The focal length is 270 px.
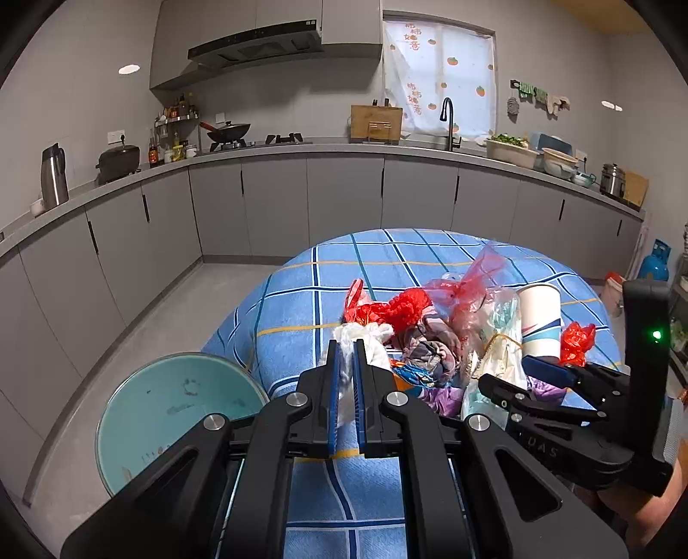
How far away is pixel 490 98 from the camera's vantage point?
58.77 inches

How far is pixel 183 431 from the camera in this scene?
11.58 inches

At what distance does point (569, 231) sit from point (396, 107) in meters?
1.500

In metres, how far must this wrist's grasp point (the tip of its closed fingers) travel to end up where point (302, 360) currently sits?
0.144

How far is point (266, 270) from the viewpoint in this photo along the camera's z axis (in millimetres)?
1699

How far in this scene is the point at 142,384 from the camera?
0.806 ft

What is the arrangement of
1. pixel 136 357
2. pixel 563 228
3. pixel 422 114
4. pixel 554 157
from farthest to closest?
1. pixel 422 114
2. pixel 563 228
3. pixel 554 157
4. pixel 136 357

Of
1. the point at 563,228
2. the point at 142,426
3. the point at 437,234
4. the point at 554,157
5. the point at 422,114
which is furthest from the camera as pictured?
the point at 422,114

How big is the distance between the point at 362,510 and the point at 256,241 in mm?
1662

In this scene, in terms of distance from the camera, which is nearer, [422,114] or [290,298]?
[290,298]

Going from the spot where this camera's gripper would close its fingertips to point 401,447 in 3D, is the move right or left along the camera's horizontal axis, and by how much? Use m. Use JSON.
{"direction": "right", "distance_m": 0.017}

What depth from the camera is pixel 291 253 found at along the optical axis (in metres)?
1.669

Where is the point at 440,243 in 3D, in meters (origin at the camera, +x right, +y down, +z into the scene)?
(0.210, -0.085, 0.550)

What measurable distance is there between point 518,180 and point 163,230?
6.995ft

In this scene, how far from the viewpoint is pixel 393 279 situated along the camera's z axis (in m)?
0.415

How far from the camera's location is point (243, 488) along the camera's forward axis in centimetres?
4.2

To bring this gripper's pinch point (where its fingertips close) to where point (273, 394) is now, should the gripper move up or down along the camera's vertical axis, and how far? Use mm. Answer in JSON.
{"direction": "down", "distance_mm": 74}

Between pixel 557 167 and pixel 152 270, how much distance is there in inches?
101.22

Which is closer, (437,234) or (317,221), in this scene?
(437,234)

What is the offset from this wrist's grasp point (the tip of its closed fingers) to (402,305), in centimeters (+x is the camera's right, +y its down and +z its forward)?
(6.1, -1.2, 14.0)

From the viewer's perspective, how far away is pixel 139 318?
3.722ft

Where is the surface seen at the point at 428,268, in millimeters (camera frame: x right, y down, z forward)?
(150, -24, 454)

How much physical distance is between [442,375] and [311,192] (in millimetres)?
1392

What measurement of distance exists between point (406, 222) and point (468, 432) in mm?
1524

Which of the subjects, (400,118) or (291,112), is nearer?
(400,118)

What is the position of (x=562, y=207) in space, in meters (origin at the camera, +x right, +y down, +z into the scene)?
(1.474, -0.505, 1.288)

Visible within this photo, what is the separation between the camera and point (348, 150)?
130.1cm
